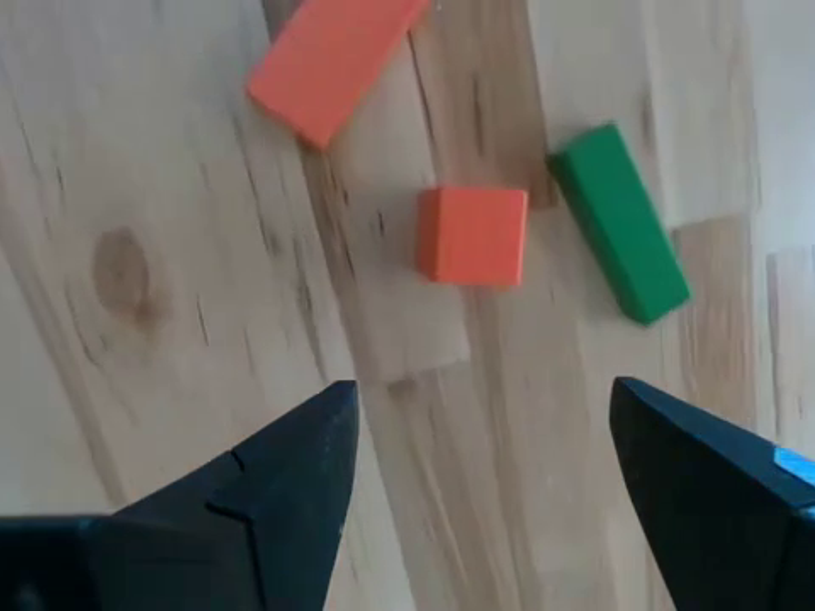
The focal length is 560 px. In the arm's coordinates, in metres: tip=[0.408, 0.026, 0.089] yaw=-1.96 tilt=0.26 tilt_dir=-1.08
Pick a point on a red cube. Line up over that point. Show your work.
Red cube: at (472, 235)
Going straight down, the gripper lands at: (423, 313)
Gap right in the image ≈ 0.011 m
Gap up in the image ≈ 0.031 m
Image right, in the arm's axes = (cos(yaw), sin(yaw)) = (cos(-1.96), sin(-1.96)) = (-0.379, -0.925)
Image up, in the arm's axes = (-sin(yaw), cos(yaw)) = (0.925, -0.379)
Move = gap right × image right + gap up × image up = 0.011 × (-0.379, -0.925) + 0.031 × (0.925, -0.379) = (0.025, -0.022) m
Goal = tip + move = (0.408, 0.026) + (0.025, -0.022) = (0.433, 0.004) m
Length of the move = √(0.025² + (-0.022)²) = 0.033 m
Already lined up (within 0.02 m)? 0.033 ≥ 0.02, so no
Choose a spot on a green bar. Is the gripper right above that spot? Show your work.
Green bar: at (620, 221)
Going straight down, the gripper lands at: (423, 313)
Gap right in the image ≈ 0.071 m
Gap up in the image ≈ 0.035 m
Image right, in the arm's axes = (cos(yaw), sin(yaw)) = (cos(-1.96), sin(-1.96)) = (-0.379, -0.925)
Image up, in the arm's axes = (-sin(yaw), cos(yaw)) = (0.925, -0.379)
Move = gap right × image right + gap up × image up = 0.071 × (-0.379, -0.925) + 0.035 × (0.925, -0.379) = (0.005, -0.079) m
Goal = tip + move = (0.408, 0.026) + (0.005, -0.079) = (0.413, -0.053) m
Length of the move = √(0.005² + (-0.079)²) = 0.079 m
Lined up (within 0.02 m)? 0.079 ≥ 0.02, so no
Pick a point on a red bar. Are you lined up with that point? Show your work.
Red bar: at (331, 63)
Going straight down, the gripper lands at: (423, 313)
Gap right in the image ≈ -0.032 m
Gap up in the image ≈ 0.082 m
Image right, in the arm's axes = (cos(yaw), sin(yaw)) = (cos(-1.96), sin(-1.96)) = (-0.379, -0.925)
Image up, in the arm's axes = (-sin(yaw), cos(yaw)) = (0.925, -0.379)
Move = gap right × image right + gap up × image up = -0.032 × (-0.379, -0.925) + 0.082 × (0.925, -0.379) = (0.088, -0.001) m
Goal = tip + move = (0.408, 0.026) + (0.088, -0.001) = (0.496, 0.025) m
Length of the move = √(0.088² + (-0.001)²) = 0.088 m
Lined up (within 0.02 m)? 0.088 ≥ 0.02, so no
